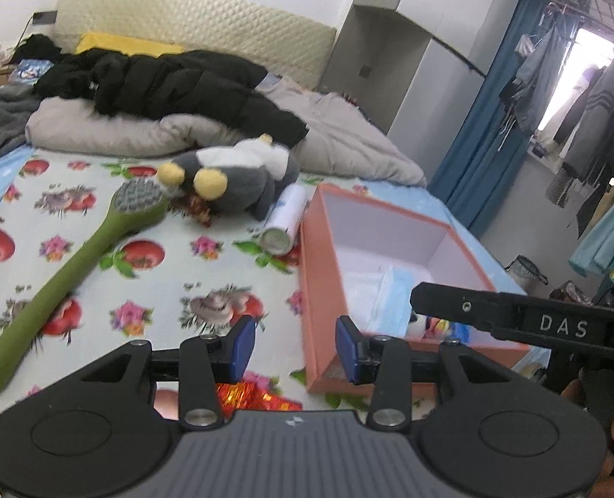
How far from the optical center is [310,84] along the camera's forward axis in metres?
2.029

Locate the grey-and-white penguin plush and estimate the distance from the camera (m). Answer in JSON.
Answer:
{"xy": [236, 173], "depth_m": 0.523}

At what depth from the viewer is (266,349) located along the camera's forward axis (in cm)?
39.2

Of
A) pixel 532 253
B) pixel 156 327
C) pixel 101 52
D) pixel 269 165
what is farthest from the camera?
pixel 532 253

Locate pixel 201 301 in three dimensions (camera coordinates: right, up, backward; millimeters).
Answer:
(-144, -73, -416)

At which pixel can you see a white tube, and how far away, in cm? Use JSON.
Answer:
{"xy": [286, 224], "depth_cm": 54.3}

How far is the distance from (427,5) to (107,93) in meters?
1.891

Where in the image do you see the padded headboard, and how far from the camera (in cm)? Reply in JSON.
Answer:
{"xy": [195, 20], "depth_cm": 146.0}

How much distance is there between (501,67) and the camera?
187.2 centimetres

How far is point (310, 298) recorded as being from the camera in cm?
44.4

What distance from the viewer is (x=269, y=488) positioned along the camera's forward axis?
40 mm

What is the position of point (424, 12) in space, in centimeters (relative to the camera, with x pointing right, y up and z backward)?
(74.4, 147.0, -147.6)

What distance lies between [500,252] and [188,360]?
8.813 feet

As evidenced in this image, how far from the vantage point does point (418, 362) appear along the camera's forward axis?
9.1 centimetres

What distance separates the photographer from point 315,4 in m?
1.694

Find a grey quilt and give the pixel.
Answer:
[339,135]

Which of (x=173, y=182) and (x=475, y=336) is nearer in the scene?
(x=475, y=336)

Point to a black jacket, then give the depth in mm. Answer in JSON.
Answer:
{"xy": [178, 83], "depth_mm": 682}

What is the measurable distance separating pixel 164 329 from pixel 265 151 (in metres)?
0.424

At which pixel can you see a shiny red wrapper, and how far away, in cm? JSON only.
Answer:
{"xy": [250, 397], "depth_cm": 31.3}

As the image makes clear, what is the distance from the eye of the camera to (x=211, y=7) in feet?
4.733

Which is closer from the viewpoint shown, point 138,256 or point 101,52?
point 138,256

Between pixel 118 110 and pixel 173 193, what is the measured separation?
1.085 ft
